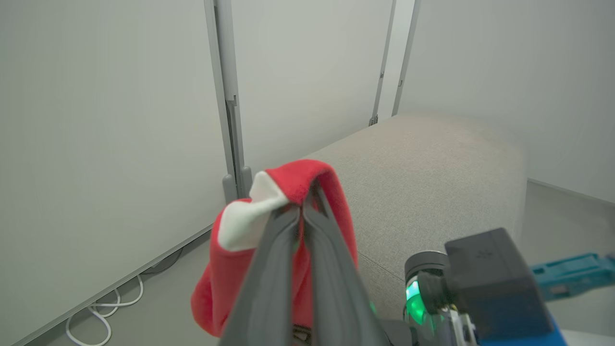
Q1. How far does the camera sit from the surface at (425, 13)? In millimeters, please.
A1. It's 1199 mm away.

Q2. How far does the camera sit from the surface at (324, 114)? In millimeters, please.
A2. It's 1138 mm away.

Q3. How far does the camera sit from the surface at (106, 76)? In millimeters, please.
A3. It's 466 mm away.

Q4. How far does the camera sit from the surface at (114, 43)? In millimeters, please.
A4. It's 457 mm away.

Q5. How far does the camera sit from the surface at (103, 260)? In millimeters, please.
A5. It's 573 mm away.

